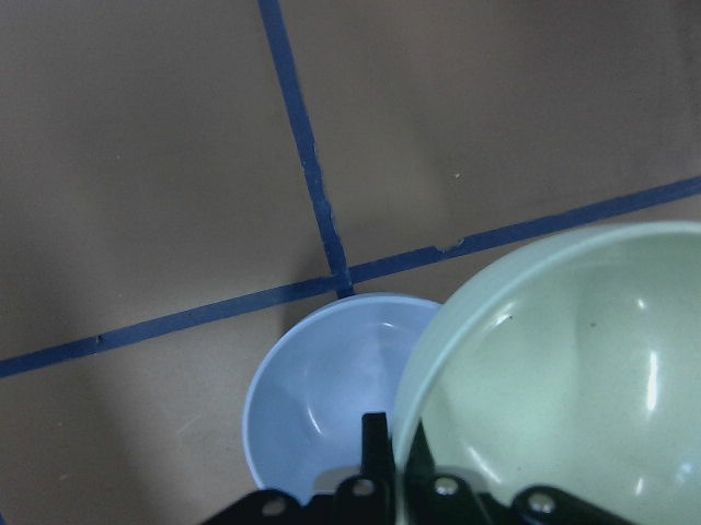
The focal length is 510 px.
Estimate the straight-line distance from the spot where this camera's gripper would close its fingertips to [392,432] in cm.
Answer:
1.8

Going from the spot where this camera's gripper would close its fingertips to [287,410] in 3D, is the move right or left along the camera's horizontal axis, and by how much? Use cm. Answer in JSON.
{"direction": "left", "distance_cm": 4.6}

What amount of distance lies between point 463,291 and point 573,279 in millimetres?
35

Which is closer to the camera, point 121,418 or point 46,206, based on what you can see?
point 46,206

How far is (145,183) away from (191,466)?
0.169 metres

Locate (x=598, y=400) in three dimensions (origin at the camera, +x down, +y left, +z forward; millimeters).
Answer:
(49, -87, 179)

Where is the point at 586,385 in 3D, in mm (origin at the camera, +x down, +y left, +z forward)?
(43, -82, 179)

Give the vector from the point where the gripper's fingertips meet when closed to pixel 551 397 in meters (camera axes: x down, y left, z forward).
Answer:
(-0.010, -0.059, 0.021)

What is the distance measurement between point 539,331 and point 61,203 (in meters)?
0.241

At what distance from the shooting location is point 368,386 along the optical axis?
0.282m

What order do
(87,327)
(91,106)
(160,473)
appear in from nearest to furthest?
(91,106), (87,327), (160,473)

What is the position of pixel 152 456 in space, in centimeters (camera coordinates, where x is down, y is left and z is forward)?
(11.5, 11.9, 30.2)

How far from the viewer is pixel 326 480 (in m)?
0.259

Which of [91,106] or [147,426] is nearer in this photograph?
[91,106]

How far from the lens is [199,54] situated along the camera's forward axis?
25.3 centimetres

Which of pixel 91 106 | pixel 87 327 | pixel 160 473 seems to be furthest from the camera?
pixel 160 473

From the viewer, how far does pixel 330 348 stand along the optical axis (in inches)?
10.60

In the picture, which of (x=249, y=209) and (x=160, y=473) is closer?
(x=249, y=209)

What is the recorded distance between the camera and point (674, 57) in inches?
10.48

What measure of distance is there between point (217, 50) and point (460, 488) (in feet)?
0.752

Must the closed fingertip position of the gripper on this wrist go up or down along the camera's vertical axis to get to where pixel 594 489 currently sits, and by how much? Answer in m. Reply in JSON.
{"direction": "down", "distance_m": 0.023}

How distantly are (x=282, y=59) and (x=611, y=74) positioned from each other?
0.564 ft

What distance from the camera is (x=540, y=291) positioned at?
6.53 inches

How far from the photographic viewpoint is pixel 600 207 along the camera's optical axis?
28.2 cm

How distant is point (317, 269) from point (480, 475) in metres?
0.139

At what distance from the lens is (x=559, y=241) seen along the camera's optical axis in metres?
0.150

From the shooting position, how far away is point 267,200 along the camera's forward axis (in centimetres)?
27.2
